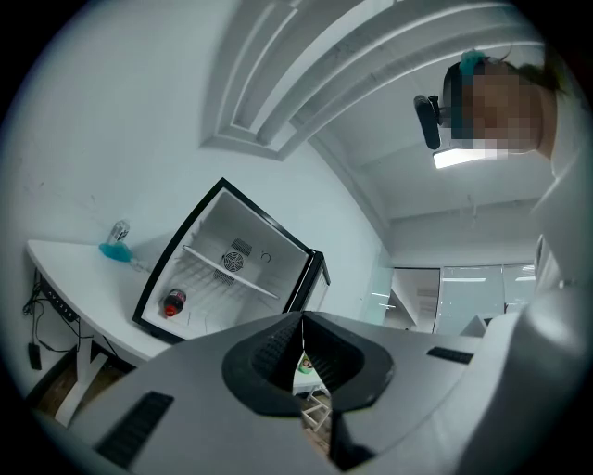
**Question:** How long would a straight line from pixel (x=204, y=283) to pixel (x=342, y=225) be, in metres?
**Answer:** Around 1.48 m, point to point.

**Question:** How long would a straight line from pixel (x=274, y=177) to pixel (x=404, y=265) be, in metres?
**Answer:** Around 2.70 m, point to point.

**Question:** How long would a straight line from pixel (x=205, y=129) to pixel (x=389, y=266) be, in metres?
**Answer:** Around 3.17 m, point to point.

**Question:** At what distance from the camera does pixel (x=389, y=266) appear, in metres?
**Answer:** Roughly 2.42 m from the viewpoint.

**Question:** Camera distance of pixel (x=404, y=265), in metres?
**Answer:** It's about 2.30 m away.

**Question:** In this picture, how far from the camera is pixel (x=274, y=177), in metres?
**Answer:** About 1.10 m from the camera.

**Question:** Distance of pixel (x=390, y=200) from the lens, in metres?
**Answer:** It's about 2.38 m away.

